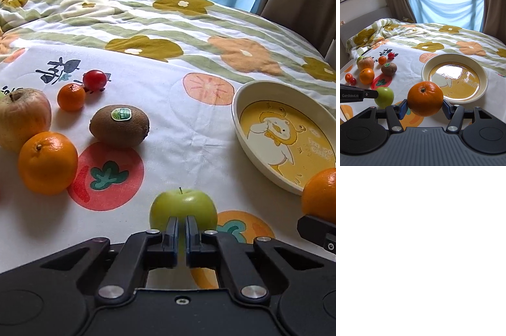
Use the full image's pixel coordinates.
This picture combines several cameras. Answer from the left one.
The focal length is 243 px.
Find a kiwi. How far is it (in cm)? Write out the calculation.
Position in the image: (120, 126)
Edge pixels: (119, 104), (119, 147)
Size in the image = 147 - 104 = 43 px
Actual size ≈ 4.5 cm
Depth = focal length · actual size / size in the image = 243 · 4.5 / 43 = 25.4 cm
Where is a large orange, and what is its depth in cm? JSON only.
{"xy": [47, 163], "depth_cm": 18.3}
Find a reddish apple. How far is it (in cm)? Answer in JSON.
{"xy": [19, 119], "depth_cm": 18.9}
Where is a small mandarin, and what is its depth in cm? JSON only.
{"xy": [71, 97], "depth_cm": 25.8}
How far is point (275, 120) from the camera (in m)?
0.33
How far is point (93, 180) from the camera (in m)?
0.23
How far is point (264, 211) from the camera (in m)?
0.25
